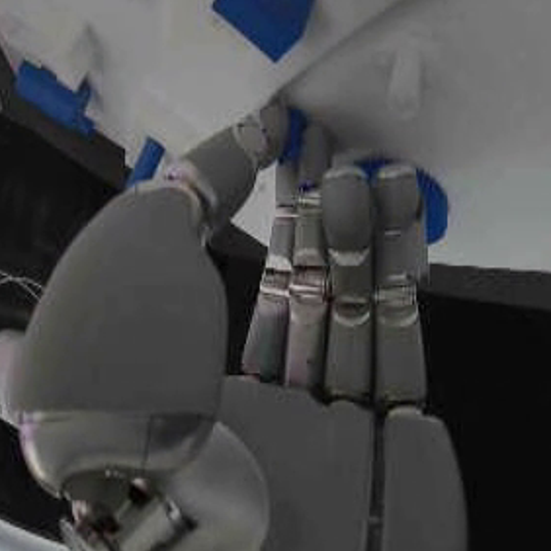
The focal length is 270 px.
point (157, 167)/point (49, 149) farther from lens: point (49, 149)
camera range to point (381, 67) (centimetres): 7
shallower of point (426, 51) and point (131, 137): point (426, 51)
